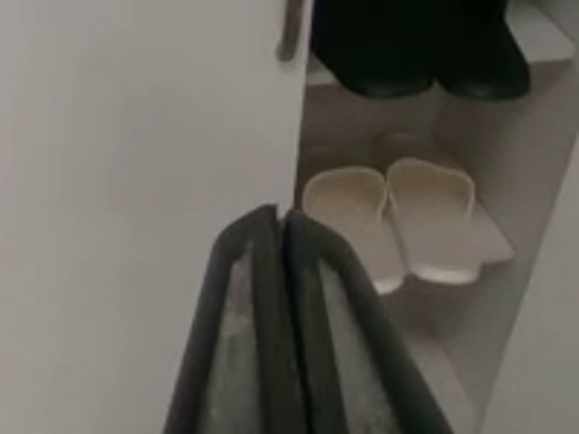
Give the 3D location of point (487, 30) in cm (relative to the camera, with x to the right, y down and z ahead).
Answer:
(12.8, -12.2, 65.8)

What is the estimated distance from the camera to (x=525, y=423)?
0.810 m

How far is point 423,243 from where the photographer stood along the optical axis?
77.5cm

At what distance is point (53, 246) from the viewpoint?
0.561 meters

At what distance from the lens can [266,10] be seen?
1.681 ft

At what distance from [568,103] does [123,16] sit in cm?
34.5

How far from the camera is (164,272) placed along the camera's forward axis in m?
0.604

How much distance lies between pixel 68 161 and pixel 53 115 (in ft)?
0.105

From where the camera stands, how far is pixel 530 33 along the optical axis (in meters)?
0.692

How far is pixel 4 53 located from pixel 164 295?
0.203 metres

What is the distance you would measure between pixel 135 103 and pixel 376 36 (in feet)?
0.616

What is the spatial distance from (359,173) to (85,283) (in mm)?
286

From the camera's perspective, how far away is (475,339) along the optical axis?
868 mm

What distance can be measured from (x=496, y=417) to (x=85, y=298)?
396 millimetres

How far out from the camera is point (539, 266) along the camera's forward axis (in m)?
0.724

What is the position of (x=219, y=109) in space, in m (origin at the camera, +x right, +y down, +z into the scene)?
(-0.040, -0.059, 0.542)

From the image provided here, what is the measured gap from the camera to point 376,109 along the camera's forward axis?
894 mm

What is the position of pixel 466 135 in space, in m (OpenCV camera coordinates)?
(0.150, -0.069, 0.852)
